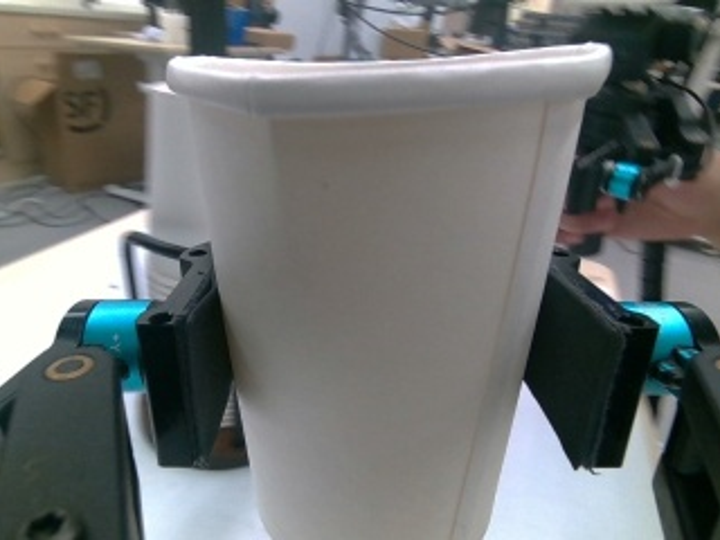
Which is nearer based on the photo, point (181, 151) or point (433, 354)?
point (433, 354)

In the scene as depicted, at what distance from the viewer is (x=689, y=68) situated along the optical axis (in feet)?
0.880

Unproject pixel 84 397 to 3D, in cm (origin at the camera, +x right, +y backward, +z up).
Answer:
(-3.5, -6.0, -1.6)

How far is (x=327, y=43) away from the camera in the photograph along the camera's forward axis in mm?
4033

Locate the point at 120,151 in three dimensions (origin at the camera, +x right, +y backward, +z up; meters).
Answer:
(-1.261, -2.489, 0.622)

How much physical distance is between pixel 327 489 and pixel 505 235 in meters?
0.054

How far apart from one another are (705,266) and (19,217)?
314.8cm

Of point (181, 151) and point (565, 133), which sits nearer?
point (565, 133)

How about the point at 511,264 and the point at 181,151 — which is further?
the point at 181,151

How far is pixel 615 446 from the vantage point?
81 millimetres

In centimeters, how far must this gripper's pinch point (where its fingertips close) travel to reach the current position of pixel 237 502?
19.0

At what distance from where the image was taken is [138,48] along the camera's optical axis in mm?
1974

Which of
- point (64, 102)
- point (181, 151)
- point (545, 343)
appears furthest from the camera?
point (64, 102)

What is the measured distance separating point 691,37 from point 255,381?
0.280m

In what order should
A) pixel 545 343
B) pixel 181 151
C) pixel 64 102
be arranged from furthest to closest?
pixel 64 102 → pixel 181 151 → pixel 545 343

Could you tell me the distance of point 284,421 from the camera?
0.277 ft

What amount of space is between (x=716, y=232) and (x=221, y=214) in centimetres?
36.5

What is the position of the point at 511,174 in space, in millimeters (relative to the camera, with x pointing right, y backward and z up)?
(20, -65, 12)

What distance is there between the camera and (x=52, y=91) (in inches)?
85.05

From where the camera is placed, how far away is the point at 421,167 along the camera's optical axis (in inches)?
2.39

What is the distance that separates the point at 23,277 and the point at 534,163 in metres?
0.487

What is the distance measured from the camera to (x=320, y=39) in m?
4.007

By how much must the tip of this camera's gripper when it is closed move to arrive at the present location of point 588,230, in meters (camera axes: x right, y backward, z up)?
(0.141, -0.204, 0.032)

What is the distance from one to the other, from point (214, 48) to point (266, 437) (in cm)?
140.9

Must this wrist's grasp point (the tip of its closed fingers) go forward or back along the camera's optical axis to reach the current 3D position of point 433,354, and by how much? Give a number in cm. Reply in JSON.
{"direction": "back", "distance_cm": 3.8}

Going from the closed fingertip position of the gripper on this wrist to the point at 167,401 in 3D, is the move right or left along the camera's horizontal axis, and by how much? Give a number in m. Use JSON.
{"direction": "left", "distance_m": 0.034}

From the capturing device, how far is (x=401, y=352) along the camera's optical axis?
75mm
